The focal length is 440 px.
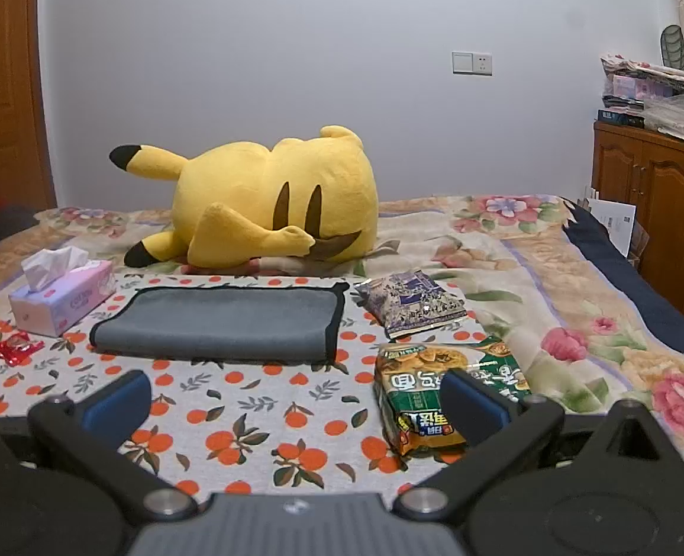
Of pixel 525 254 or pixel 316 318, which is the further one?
pixel 525 254

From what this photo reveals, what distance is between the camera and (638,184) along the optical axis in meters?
1.39

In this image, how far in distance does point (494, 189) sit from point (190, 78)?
1.42 m

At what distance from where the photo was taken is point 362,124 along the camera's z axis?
1757 millimetres

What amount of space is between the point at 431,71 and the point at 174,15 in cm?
114.1

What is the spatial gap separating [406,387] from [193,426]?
7.89 inches

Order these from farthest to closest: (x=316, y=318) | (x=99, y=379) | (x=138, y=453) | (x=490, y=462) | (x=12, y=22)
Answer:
1. (x=12, y=22)
2. (x=316, y=318)
3. (x=99, y=379)
4. (x=138, y=453)
5. (x=490, y=462)

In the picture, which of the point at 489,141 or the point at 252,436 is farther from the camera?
the point at 489,141

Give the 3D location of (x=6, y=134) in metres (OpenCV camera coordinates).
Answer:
(-1.485, -0.649, 1.457)

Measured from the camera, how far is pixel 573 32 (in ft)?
5.02

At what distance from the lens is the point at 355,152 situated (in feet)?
2.56

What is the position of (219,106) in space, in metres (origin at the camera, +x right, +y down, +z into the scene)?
(-0.516, -0.740, 1.739)

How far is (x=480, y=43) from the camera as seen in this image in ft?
5.23

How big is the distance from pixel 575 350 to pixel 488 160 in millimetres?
1439

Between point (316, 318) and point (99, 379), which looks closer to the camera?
point (99, 379)

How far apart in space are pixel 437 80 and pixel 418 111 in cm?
15.9

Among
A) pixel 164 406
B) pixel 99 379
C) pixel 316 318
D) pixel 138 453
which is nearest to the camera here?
pixel 138 453

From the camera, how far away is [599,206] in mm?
1556

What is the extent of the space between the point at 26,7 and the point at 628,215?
2.83 m

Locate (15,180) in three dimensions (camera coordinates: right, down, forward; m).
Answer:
(-1.480, -0.448, 1.557)

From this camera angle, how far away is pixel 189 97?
5.650 feet

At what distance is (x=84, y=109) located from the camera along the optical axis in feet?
5.70

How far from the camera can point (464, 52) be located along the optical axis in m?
1.62
